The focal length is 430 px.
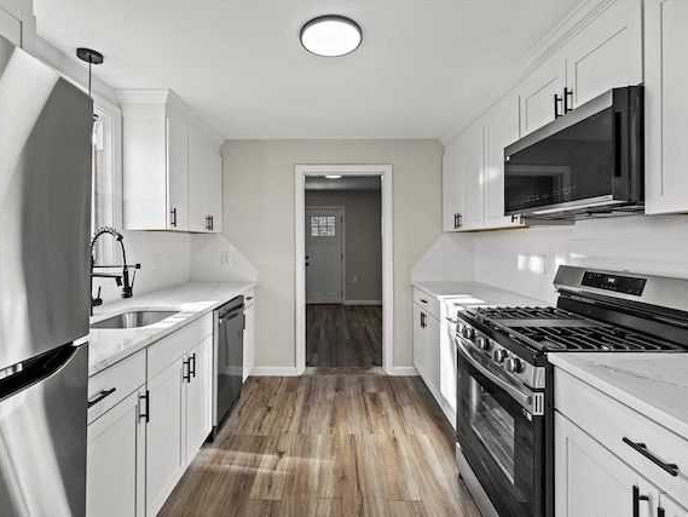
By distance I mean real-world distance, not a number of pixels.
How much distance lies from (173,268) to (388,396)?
2170 mm

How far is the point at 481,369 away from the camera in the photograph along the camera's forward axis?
6.56 feet

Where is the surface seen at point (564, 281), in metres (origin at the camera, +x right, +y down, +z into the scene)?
(1.20, 0.13, 2.35)

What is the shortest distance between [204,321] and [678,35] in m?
2.54

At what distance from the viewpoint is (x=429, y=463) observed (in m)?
2.52

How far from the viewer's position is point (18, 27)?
2.93ft

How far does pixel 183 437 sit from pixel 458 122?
3055 millimetres

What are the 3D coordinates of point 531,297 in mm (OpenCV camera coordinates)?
(1301, 268, 2984)

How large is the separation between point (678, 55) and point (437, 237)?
2.89 metres

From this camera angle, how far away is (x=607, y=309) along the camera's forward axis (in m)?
1.95

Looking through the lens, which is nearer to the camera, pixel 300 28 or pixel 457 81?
pixel 300 28

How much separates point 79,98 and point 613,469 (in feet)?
5.14

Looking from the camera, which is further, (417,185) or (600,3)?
(417,185)

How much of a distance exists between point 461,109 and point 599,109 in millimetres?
1810

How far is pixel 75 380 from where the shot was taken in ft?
2.78

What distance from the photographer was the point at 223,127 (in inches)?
146

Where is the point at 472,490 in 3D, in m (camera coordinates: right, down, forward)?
(0.64, 1.16, 2.14)

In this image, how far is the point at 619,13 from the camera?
1612 mm

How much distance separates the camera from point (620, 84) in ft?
5.29

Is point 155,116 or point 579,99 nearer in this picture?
point 579,99

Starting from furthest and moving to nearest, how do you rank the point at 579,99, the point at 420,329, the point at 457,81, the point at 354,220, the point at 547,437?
the point at 354,220 → the point at 420,329 → the point at 457,81 → the point at 579,99 → the point at 547,437

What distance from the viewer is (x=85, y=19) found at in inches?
76.0

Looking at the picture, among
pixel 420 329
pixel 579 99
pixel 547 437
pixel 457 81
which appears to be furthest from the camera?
pixel 420 329
